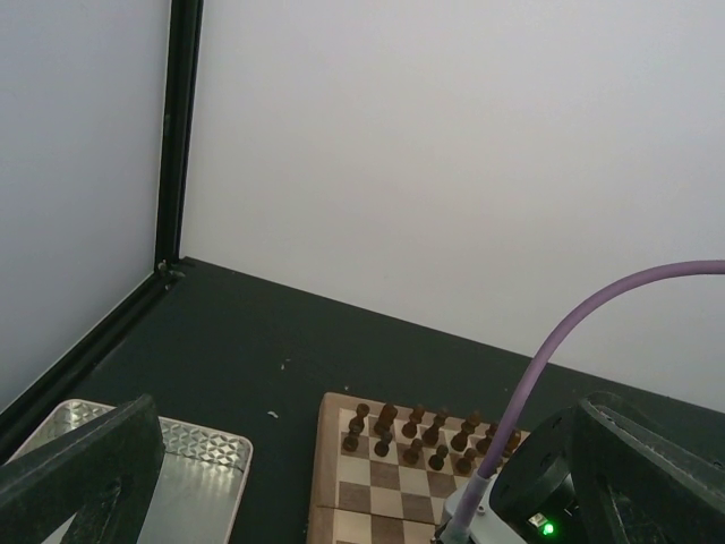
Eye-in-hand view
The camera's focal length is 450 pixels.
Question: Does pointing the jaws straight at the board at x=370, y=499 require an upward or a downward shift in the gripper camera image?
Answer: down

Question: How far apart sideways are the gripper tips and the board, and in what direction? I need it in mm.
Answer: right 3 mm

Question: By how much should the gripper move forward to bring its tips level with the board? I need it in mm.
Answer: roughly 209 mm

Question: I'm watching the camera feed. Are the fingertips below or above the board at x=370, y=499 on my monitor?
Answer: above

